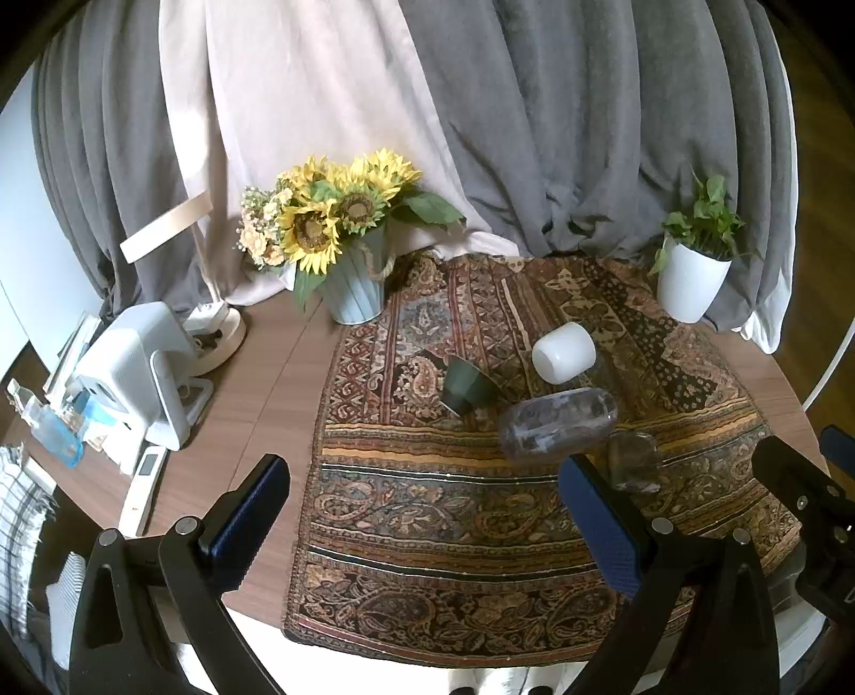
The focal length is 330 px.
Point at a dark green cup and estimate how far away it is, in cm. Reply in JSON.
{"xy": [467, 389], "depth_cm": 36.1}
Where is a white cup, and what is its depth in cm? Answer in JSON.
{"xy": [565, 350], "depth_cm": 37.7}
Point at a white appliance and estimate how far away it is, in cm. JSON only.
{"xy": [155, 370], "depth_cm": 32.5}
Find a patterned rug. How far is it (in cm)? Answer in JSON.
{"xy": [437, 553], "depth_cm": 27.5}
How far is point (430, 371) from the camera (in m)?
0.451
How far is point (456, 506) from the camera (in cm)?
31.0
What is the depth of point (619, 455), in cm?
23.3
